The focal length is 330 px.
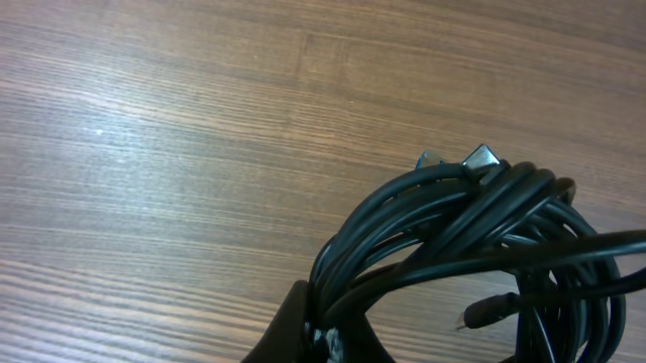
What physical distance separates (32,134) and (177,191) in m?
0.12

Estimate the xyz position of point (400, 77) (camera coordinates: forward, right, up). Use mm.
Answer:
(280, 66, 90)

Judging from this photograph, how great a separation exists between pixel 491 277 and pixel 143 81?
323 millimetres

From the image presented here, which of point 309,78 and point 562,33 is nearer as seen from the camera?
point 309,78

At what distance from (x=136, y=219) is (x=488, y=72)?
31.7cm

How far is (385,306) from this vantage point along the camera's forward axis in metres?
0.26

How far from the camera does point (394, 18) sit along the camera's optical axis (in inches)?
11.27

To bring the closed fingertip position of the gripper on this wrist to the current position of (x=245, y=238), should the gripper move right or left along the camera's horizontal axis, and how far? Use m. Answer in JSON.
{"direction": "left", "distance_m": 0.059}

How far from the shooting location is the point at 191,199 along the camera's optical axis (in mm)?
253

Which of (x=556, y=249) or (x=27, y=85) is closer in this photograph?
(x=556, y=249)

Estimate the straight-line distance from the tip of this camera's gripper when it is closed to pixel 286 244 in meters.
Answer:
0.16

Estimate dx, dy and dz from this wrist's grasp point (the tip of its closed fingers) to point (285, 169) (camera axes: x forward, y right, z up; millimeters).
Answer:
(167, -30, 44)

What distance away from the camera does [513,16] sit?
29.7 cm

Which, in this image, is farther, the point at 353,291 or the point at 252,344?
the point at 252,344

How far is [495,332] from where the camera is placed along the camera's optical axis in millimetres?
261

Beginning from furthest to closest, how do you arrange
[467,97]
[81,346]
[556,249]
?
1. [467,97]
2. [81,346]
3. [556,249]

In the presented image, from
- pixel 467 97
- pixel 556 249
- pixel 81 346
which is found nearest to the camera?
pixel 556 249

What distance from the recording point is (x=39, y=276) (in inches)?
9.33

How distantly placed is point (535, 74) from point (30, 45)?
424mm

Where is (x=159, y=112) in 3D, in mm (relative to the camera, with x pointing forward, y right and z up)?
(259, -130, 56)

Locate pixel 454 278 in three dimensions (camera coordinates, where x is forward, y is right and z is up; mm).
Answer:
(264, 106, -78)

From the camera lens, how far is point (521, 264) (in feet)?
0.25

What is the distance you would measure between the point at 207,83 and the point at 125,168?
9.2 cm

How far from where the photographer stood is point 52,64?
0.26m

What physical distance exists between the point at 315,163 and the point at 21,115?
0.751 ft

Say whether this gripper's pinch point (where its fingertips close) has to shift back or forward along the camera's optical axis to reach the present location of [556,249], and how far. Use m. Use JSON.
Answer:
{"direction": "back", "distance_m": 0.018}

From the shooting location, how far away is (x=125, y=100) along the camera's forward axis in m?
0.26
